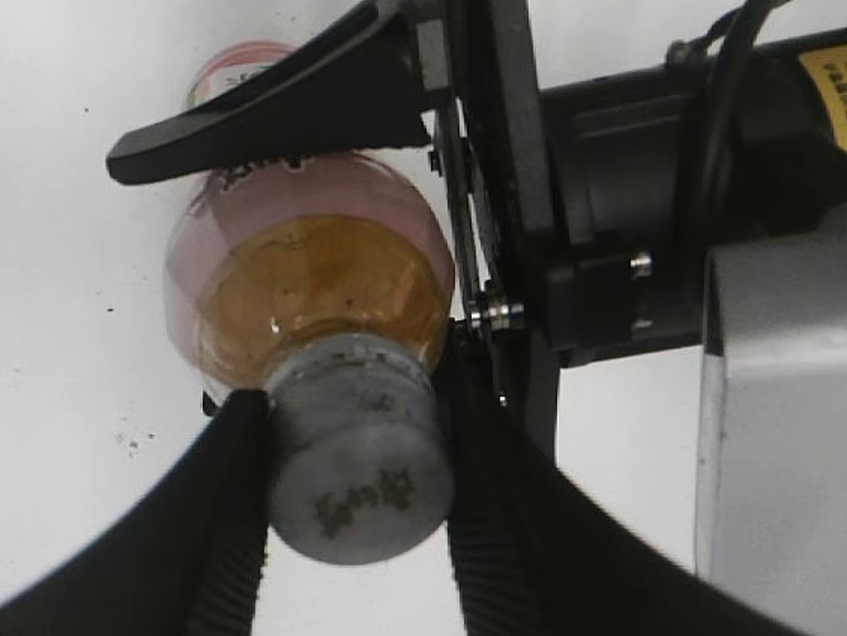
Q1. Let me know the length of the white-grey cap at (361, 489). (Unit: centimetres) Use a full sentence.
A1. Measured along its longest side, the white-grey cap at (361, 489) is about 3.5 cm.

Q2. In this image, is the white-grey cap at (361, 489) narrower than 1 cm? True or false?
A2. false

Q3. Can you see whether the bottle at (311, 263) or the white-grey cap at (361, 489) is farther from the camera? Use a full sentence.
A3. Between the bottle at (311, 263) and the white-grey cap at (361, 489), the more distant from the lens is the bottle.

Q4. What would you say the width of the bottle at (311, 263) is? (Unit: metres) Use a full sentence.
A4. The breadth of the bottle at (311, 263) is about 0.049 m.

